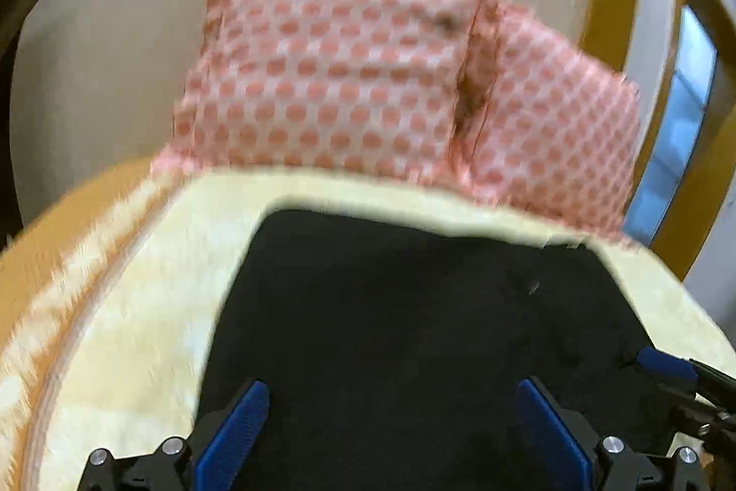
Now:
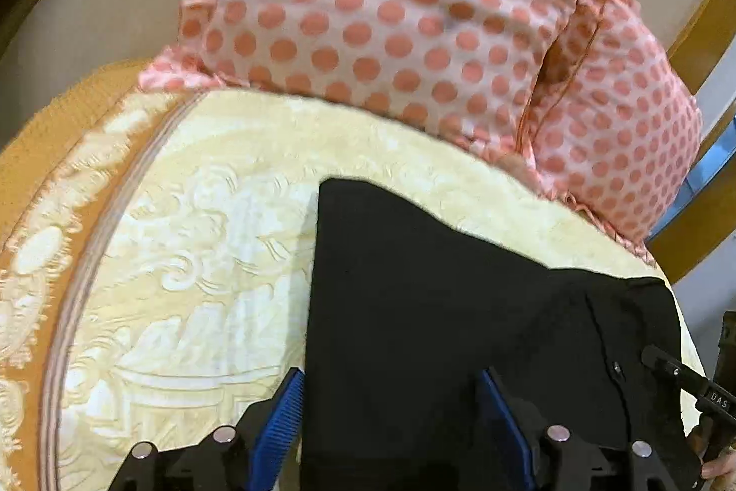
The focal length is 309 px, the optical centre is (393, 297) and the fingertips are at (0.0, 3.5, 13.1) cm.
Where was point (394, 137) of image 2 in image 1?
[337, 183]
